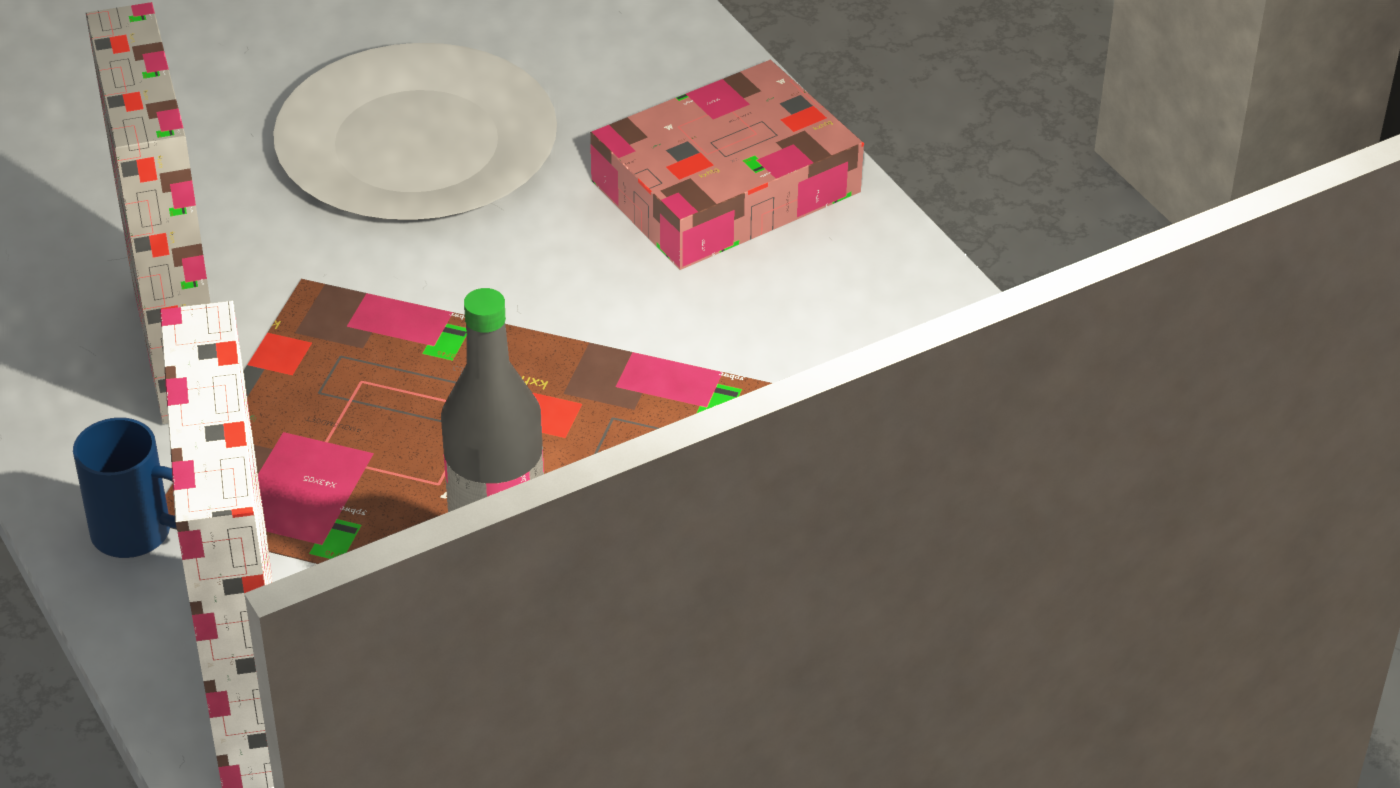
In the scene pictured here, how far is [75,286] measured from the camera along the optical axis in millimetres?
2535

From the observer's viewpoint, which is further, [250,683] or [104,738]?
[104,738]

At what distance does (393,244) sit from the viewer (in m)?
2.579

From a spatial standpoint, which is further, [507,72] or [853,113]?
[853,113]

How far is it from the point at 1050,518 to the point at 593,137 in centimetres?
88.7

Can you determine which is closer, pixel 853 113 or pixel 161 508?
pixel 161 508

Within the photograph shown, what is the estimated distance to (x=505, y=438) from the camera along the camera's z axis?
2124 mm

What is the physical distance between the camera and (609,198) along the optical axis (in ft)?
8.614

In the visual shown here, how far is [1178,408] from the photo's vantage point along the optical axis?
183.8 cm

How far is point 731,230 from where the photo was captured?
256.3 cm

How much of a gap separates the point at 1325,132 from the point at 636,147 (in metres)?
1.421

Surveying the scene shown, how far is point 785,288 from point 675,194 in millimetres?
129

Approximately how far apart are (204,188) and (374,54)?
0.234m

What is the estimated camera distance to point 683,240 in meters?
2.534

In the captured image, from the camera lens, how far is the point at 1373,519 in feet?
6.761

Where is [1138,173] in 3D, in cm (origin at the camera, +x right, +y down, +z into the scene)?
(59.6, -30.0, 386.1)

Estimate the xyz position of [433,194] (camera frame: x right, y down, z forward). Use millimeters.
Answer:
(-246, -184, 2620)
